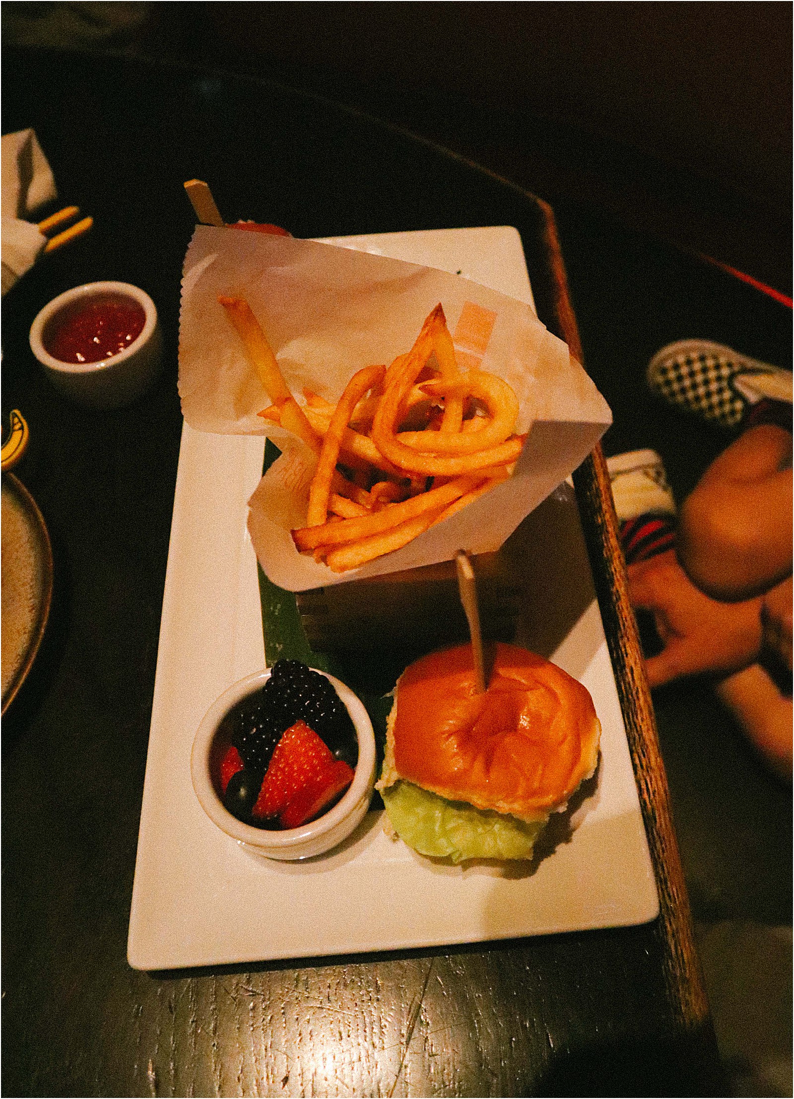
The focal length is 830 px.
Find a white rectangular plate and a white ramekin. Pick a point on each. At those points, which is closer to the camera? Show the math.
White rectangular plate: pixel (369, 871), depth ~ 32.6 cm
White ramekin: pixel (298, 835), depth ~ 29.5 cm
Compare the depths: 29.5 < 32.6
Closer: white ramekin
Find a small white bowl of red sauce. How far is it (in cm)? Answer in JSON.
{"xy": [99, 343], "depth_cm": 41.5}
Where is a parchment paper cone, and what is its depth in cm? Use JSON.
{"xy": [351, 338], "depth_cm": 34.7}
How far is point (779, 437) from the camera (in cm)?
50.4
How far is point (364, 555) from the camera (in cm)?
28.7
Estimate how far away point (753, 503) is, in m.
0.46
